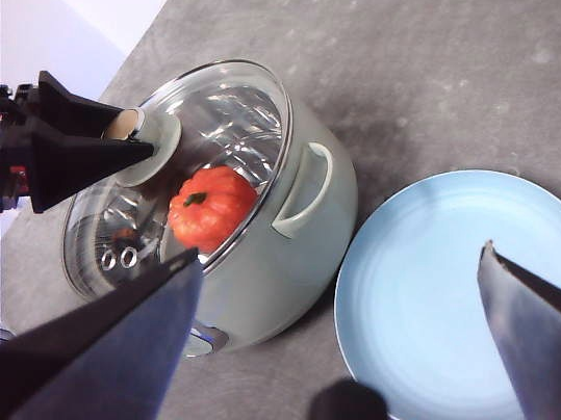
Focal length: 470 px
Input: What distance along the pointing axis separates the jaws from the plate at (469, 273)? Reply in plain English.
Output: Approx. 7.9 inches.
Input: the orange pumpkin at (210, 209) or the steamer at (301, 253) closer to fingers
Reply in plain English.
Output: The nearer one: the steamer.
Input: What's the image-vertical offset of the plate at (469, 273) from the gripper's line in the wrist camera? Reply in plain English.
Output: Shift 5.5 inches down to line up.
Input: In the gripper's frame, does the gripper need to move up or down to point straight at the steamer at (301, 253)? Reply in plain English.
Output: Move the gripper down.
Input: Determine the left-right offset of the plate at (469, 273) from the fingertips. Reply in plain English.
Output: It's 4.0 inches to the right.
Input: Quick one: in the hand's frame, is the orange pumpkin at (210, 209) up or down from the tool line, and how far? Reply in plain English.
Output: The gripper should go 4.2 inches down.
